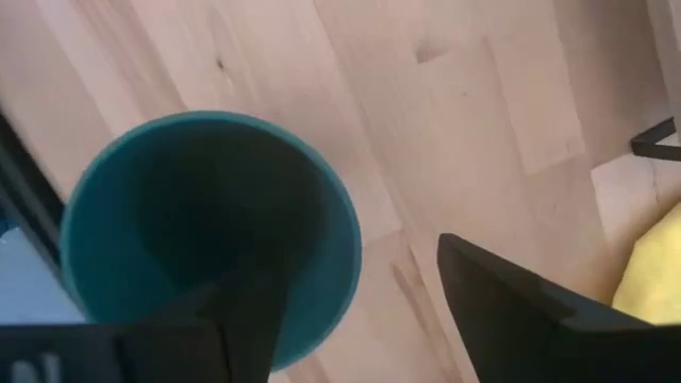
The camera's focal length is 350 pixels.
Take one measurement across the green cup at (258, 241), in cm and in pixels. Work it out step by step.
Actual size ≈ 8.2 cm
Opposite edges: (73, 193), (359, 268)
Size in the image = √((359 - 73)² + (268 - 193)²) = 296 px
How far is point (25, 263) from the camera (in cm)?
20.7
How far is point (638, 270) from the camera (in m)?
0.244
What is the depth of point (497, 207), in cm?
23.9
